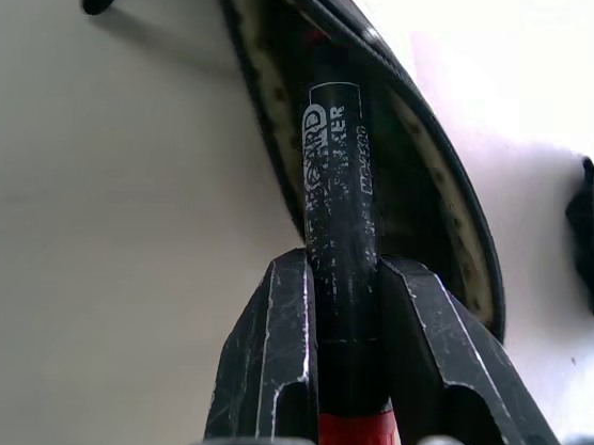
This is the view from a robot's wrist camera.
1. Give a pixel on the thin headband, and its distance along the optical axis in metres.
No thin headband in this image.
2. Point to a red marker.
x=335, y=176
